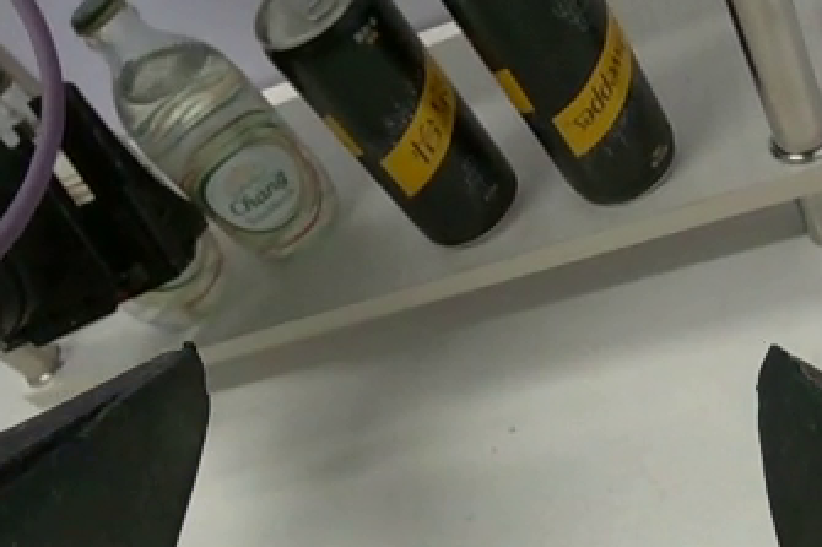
How far off are the gripper fingertips from the shelf leg seen at column 781, row 79?
A) 14 cm B) 57 cm C) 118 cm D) 28 cm
D
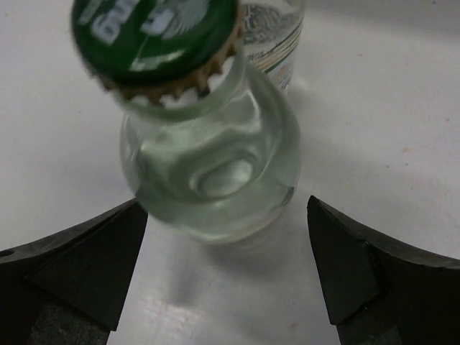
How far off are the gripper fingertips from the bottle seen at column 274, row 21?
A) 9 cm B) 15 cm
A
